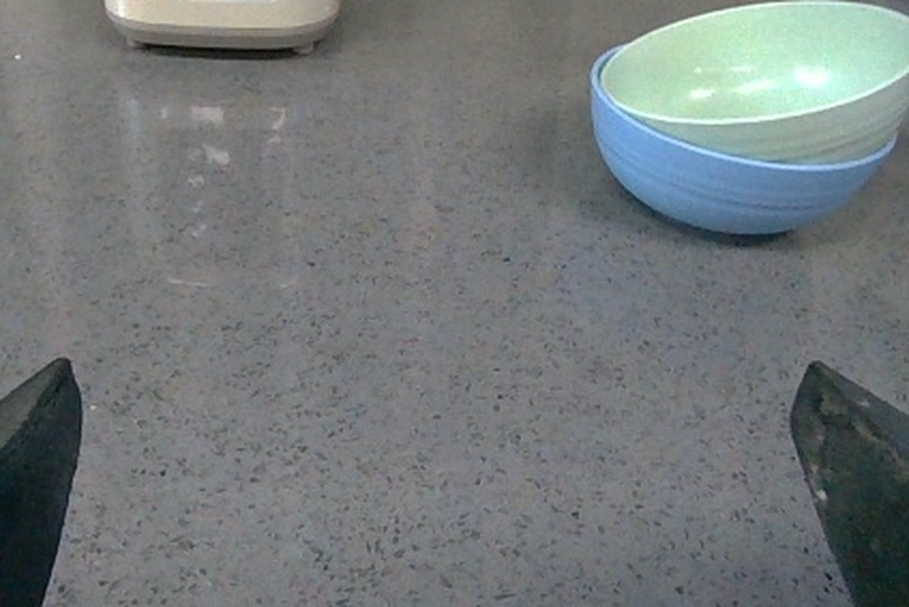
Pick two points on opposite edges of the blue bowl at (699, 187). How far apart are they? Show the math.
Actual size ≈ 11.3 cm
Edge pixels: (592, 117), (850, 198)
Size in the image = √((850 − 592)² + (198 − 117)²) = 270 px
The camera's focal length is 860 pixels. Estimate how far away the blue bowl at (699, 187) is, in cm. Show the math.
Distance = focal length × actual size / size in the image = 860 × 11.3 / 270 = 36.0 cm
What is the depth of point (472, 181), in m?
0.431
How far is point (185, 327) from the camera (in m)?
0.331
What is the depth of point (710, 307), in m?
0.353
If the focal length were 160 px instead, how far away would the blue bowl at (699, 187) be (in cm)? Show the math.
Distance = focal length × actual size / size in the image = 160 × 11.3 / 270 = 6.7 cm
